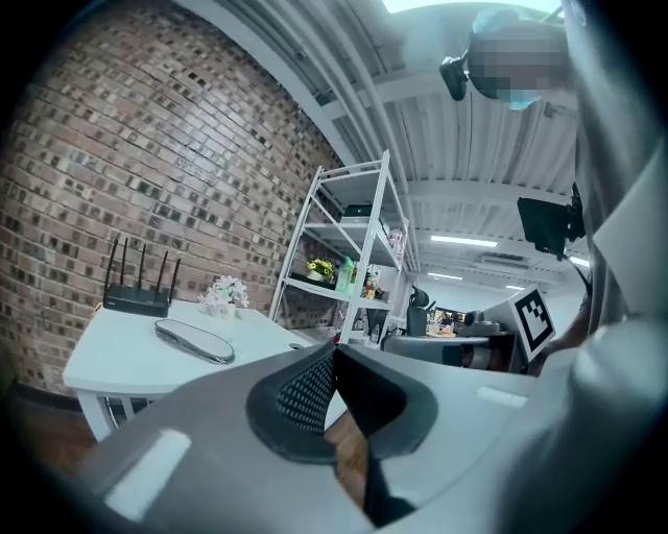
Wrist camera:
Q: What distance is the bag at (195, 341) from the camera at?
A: about 36.9 centimetres
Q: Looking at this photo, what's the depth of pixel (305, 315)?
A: about 139.2 centimetres
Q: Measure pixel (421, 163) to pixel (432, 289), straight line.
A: about 338.7 centimetres
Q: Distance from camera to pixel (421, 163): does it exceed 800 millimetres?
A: yes
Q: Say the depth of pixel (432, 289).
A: about 397.0 centimetres
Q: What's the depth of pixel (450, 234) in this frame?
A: about 320.8 centimetres
